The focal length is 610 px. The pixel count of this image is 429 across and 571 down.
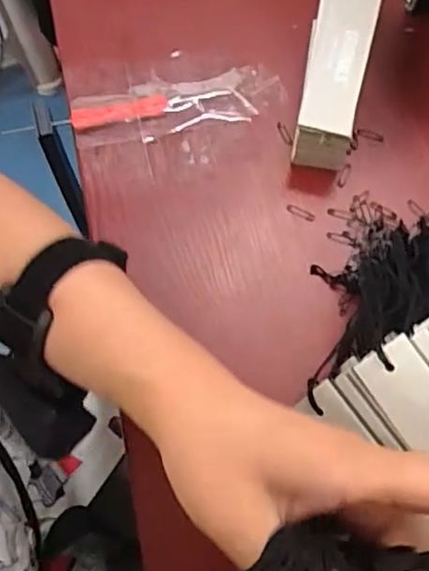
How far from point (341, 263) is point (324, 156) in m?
0.07

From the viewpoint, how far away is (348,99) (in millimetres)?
387

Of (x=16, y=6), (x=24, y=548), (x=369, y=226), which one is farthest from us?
(x=16, y=6)

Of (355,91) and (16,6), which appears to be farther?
(16,6)

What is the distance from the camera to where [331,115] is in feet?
1.26

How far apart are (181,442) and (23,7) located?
1.17 meters

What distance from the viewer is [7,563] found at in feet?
1.10

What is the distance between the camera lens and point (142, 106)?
42.9cm

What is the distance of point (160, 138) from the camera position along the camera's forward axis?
0.42 metres

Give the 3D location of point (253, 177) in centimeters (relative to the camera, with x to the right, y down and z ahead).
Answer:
(2.5, -6.9, 41.1)

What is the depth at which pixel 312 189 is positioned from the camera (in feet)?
1.35

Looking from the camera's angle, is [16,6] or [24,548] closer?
[24,548]

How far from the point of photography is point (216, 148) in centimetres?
42.2

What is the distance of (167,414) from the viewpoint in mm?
238

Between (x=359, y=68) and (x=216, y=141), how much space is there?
10.0 cm

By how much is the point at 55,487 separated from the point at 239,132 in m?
0.30

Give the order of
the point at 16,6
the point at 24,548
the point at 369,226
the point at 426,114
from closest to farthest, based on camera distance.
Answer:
1. the point at 24,548
2. the point at 369,226
3. the point at 426,114
4. the point at 16,6

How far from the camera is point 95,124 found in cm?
42.6

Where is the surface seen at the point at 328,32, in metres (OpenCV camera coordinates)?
(0.077, -0.170, 0.438)

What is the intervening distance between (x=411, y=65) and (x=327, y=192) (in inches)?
5.47

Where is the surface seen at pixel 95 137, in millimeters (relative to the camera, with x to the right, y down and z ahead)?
(-81, -98, 422)

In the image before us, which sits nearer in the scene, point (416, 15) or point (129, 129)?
point (129, 129)

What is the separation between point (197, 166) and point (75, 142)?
8.6 centimetres
